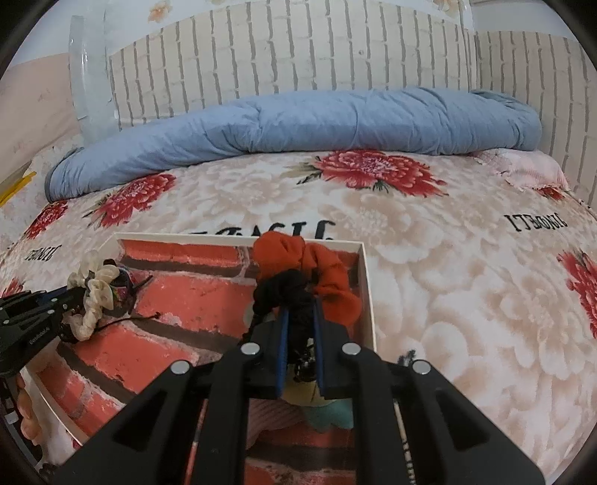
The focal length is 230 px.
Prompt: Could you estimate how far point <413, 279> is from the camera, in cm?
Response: 20.5

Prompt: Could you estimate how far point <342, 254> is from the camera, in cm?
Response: 21.5

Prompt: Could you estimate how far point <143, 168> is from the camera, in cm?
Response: 52.7

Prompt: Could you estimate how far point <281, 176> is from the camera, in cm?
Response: 42.8

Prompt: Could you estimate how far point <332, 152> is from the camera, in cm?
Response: 53.6

